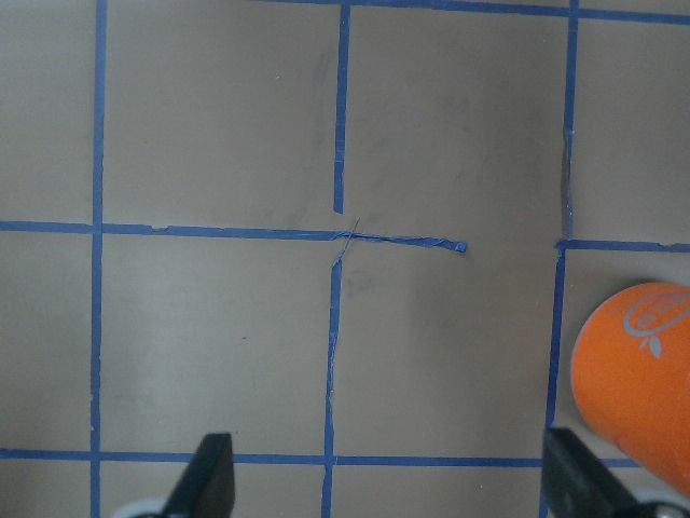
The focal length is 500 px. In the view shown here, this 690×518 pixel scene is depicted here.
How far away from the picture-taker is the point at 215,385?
523 millimetres

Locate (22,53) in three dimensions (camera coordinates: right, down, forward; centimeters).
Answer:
(-32.2, -20.6, 49.4)

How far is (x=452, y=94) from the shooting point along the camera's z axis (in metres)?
0.513

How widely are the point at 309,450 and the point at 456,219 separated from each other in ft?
0.947

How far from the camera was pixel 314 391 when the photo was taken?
528mm

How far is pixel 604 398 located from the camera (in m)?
0.462

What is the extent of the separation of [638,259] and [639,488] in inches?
9.97

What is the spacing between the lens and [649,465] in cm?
41.3

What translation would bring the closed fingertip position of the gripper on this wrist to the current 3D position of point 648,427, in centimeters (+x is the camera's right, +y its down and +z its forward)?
(23.0, 7.6, 23.9)

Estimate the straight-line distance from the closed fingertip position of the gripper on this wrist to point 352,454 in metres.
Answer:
0.402

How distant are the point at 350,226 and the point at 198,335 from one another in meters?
0.194

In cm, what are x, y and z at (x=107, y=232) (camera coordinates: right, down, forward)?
(-24.3, -2.9, 50.8)

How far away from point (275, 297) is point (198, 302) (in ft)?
0.259

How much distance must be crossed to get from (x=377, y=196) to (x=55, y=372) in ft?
1.244

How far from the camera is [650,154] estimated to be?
0.525m

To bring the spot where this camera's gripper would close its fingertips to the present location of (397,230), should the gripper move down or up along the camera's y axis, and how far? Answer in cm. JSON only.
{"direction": "up", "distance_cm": 8.9}

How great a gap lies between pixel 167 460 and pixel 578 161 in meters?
0.533

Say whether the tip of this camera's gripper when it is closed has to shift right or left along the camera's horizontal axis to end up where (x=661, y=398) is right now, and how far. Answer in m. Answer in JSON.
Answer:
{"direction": "right", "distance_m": 0.233}

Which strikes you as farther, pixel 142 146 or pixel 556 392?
pixel 556 392

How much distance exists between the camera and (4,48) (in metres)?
0.493

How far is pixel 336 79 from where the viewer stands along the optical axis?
1.665 ft

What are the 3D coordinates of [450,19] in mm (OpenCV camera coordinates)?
(105, -244, 507)

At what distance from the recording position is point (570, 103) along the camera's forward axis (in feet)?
1.698
